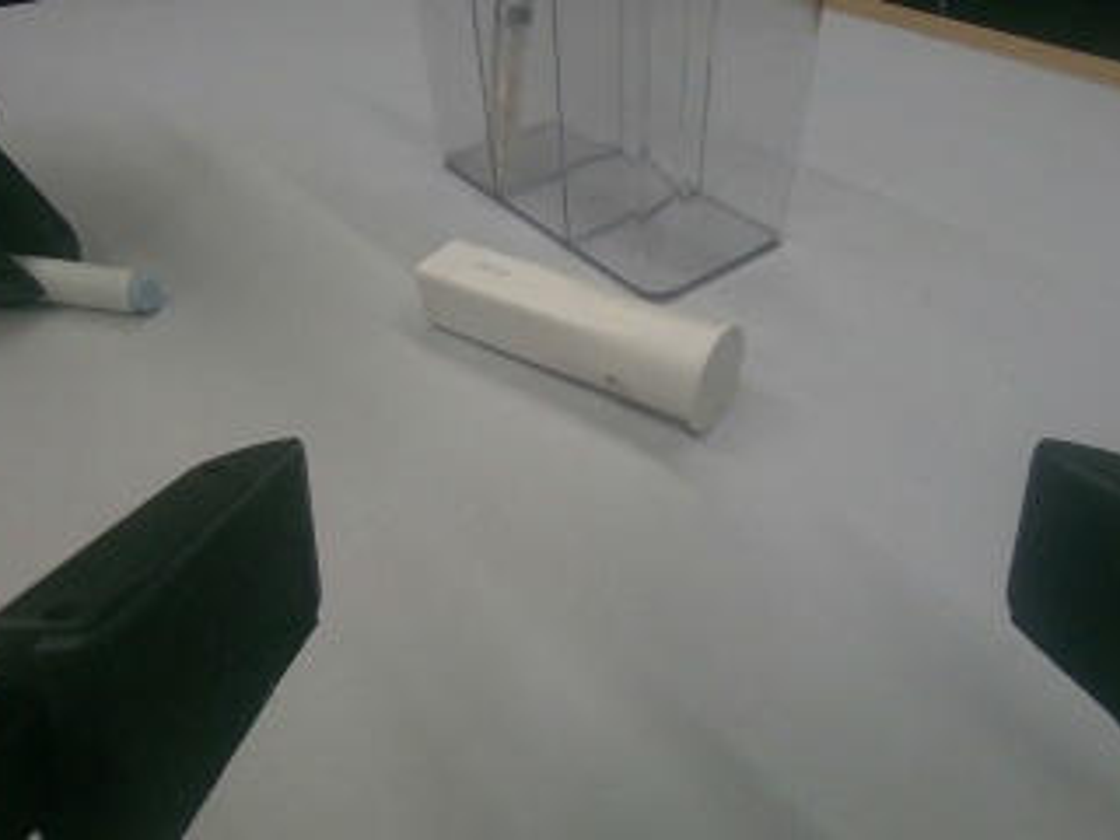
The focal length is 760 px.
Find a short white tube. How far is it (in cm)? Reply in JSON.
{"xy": [600, 337], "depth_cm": 18.2}
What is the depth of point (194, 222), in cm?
26.6
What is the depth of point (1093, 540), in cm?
7.8
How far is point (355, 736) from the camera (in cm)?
13.4
